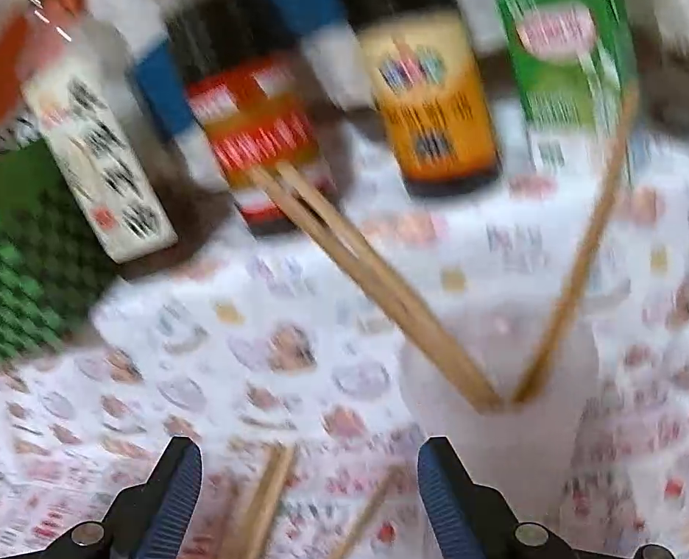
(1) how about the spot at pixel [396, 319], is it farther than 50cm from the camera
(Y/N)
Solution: N
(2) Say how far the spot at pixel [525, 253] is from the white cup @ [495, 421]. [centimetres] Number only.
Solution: 10.2
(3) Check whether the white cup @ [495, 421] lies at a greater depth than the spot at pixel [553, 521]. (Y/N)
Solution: N
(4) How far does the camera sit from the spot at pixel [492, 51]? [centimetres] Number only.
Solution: 25.5
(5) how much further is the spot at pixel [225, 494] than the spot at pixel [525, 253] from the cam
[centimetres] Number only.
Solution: 6.4
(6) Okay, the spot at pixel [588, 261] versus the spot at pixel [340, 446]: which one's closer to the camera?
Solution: spot at pixel [588, 261]
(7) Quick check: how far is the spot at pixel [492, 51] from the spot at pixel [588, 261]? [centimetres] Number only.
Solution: 15.4
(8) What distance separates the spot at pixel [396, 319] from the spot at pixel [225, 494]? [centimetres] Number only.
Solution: 18.9
